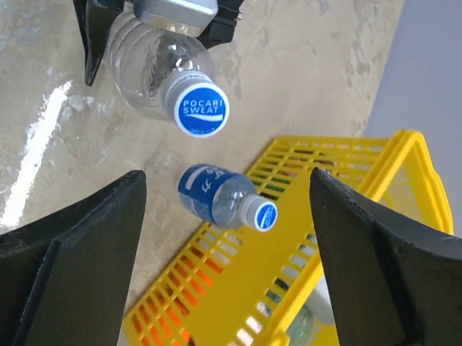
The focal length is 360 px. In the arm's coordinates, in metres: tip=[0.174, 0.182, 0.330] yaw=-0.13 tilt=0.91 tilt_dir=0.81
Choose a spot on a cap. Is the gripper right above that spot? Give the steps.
Cap: pixel (196, 103)
Where the gripper would land: (56, 109)
Error right in the picture ≈ 0.007 m
Error up in the picture ≈ 0.028 m
Picture right, in the arm's axes = (cos(yaw), sin(yaw)) = (cos(-0.13), sin(-0.13)) = (0.992, -0.130)
Picture up, in the arm's axes = (-sin(yaw), cos(yaw)) = (0.130, 0.992)
Move = error right · picture right + error up · picture up = 0.007 · (0.992, -0.130) + 0.028 · (0.130, 0.992) = (0.011, 0.027) m
Target = tip + move = (0.174, 0.182) + (0.011, 0.027) = (0.185, 0.209) m
Distance to move = √(0.011² + 0.027²) = 0.029 m
Lined up (within 0.02 m)? 0.029 ≥ 0.02, so no
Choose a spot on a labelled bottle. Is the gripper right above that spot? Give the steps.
Labelled bottle: pixel (221, 196)
Where the gripper would land: (56, 109)
Error right in the picture ≈ 0.115 m
Error up in the picture ≈ -0.083 m
Picture right, in the arm's axes = (cos(yaw), sin(yaw)) = (cos(-0.13), sin(-0.13)) = (0.992, -0.130)
Picture up, in the arm's axes = (-sin(yaw), cos(yaw)) = (0.130, 0.992)
Move = error right · picture right + error up · picture up = 0.115 · (0.992, -0.130) + (-0.083) · (0.130, 0.992) = (0.103, -0.097) m
Target = tip + move = (0.174, 0.182) + (0.103, -0.097) = (0.277, 0.085) m
Distance to move = √(0.103² + (-0.097)²) = 0.141 m
Lined up (within 0.02 m)? 0.141 ≥ 0.02, so no
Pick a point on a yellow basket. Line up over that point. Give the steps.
Yellow basket: pixel (209, 300)
Where the gripper would land: (56, 109)
Error right in the picture ≈ 0.122 m
Error up in the picture ≈ -0.226 m
Picture right, in the arm's axes = (cos(yaw), sin(yaw)) = (cos(-0.13), sin(-0.13)) = (0.992, -0.130)
Picture up, in the arm's axes = (-sin(yaw), cos(yaw)) = (0.130, 0.992)
Move = error right · picture right + error up · picture up = 0.122 · (0.992, -0.130) + (-0.226) · (0.130, 0.992) = (0.092, -0.240) m
Target = tip + move = (0.174, 0.182) + (0.092, -0.240) = (0.266, -0.058) m
Distance to move = √(0.092² + (-0.240)²) = 0.257 m
Already lined up (within 0.02 m)? 0.257 ≥ 0.02, so no
